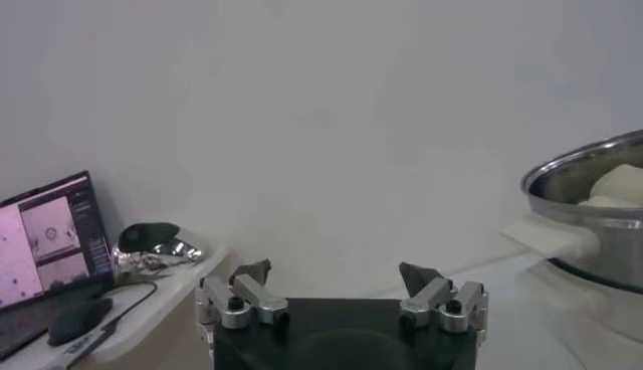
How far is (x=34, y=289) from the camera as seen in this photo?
2.488 feet

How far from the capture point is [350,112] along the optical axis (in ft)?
2.17

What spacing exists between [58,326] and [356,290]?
520 millimetres

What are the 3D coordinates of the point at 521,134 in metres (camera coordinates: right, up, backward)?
(0.384, 0.101, -0.634)

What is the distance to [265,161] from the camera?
0.69 meters

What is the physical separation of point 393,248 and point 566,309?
39.9 centimetres

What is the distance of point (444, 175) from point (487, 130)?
11.8 cm

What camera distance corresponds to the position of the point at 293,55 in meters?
0.65

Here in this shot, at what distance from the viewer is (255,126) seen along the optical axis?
0.68 metres

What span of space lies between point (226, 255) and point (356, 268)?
282mm

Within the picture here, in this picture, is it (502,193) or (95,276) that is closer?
(502,193)

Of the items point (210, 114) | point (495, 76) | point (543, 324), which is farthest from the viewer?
point (210, 114)

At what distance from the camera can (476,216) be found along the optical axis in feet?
2.20

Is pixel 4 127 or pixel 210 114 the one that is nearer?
pixel 210 114

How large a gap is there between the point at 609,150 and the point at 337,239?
1.551ft

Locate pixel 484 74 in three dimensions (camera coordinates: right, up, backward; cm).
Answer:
(30.7, 21.1, -62.3)

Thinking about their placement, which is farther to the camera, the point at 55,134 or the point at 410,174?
the point at 55,134

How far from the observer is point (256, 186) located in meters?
0.70

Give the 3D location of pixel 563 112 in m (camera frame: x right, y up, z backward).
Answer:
(0.454, 0.140, -0.618)

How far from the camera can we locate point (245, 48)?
659mm

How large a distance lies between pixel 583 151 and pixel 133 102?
80.8cm

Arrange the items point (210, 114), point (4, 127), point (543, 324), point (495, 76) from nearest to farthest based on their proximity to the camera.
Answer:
point (543, 324) < point (495, 76) < point (210, 114) < point (4, 127)

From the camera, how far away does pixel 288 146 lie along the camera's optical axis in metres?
0.68
